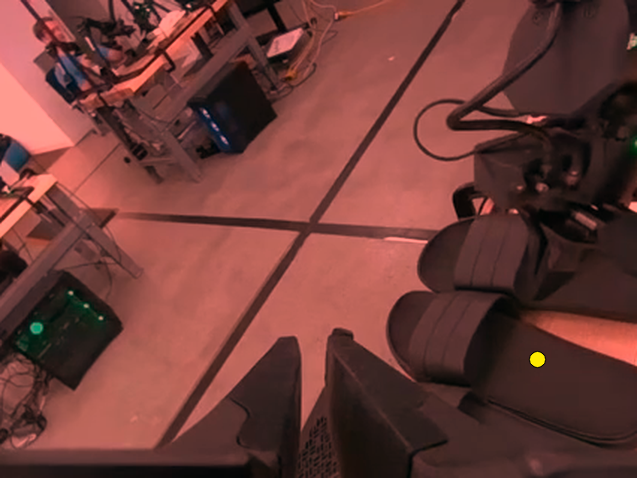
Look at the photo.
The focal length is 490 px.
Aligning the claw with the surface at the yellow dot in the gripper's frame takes twenty-three centimetres right and seventeen centimetres down.
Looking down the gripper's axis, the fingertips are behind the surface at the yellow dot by twenty-nine centimetres.
